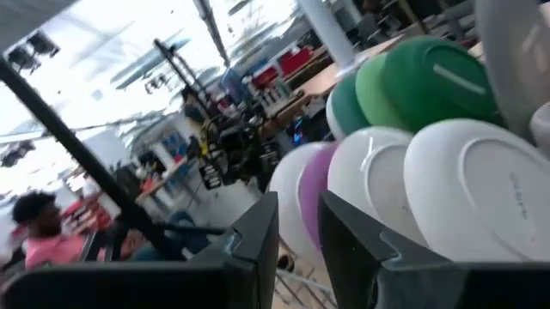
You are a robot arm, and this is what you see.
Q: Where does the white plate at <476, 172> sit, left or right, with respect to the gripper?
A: right
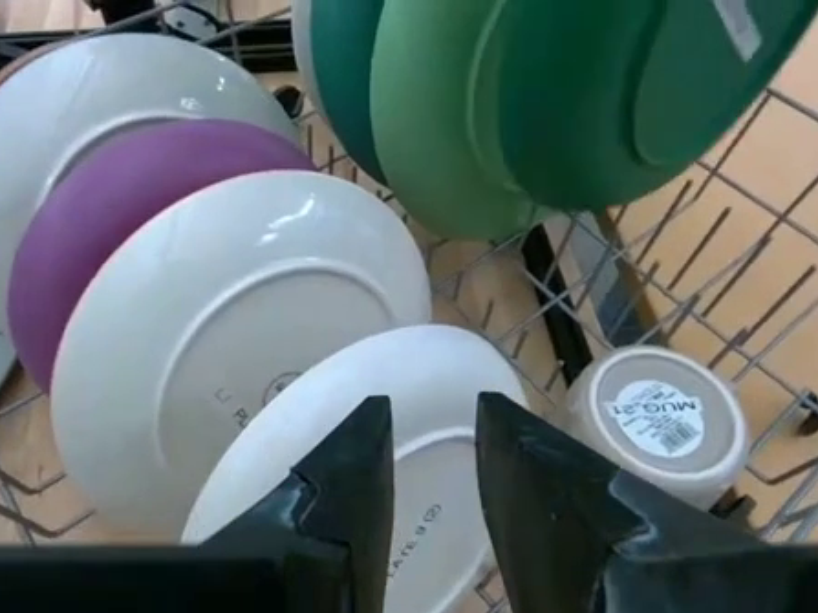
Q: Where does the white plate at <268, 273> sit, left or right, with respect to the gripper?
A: left
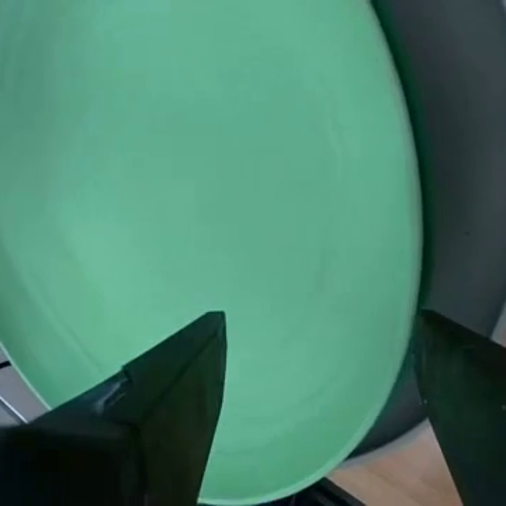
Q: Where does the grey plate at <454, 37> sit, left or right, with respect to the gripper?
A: right
